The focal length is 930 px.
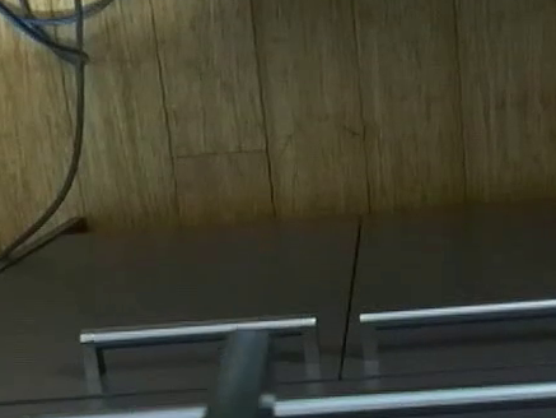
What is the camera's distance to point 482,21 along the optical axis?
3.762ft

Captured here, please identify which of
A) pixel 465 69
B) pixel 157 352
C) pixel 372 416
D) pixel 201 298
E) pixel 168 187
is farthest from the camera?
pixel 168 187

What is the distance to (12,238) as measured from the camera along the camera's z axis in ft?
4.192

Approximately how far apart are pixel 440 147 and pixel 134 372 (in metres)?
0.652

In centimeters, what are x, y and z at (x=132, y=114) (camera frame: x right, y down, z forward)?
(-18.3, -11.9, 122.1)

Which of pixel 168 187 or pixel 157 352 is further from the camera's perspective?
pixel 168 187

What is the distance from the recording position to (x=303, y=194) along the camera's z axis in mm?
1210

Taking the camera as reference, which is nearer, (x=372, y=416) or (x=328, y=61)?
(x=372, y=416)

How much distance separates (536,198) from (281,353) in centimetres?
64.4

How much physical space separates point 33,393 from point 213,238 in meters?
0.512

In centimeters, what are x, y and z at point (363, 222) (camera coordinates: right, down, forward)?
(10.5, 1.7, 113.4)

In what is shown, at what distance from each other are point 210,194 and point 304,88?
0.602 feet

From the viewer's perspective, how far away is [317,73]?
118.1 cm

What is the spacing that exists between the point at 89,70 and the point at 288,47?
0.254 meters

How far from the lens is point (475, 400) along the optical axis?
1.596 feet

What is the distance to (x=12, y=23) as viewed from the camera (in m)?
1.213

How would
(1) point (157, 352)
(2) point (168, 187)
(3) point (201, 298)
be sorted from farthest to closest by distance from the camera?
(2) point (168, 187) → (3) point (201, 298) → (1) point (157, 352)

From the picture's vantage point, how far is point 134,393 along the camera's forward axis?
597mm

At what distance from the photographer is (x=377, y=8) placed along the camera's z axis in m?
1.160

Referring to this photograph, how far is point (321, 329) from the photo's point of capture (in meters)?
0.681

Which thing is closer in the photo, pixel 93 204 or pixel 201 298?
pixel 201 298

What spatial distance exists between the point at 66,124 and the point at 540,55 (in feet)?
1.977

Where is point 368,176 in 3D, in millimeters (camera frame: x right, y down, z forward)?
(117, -41, 1195)
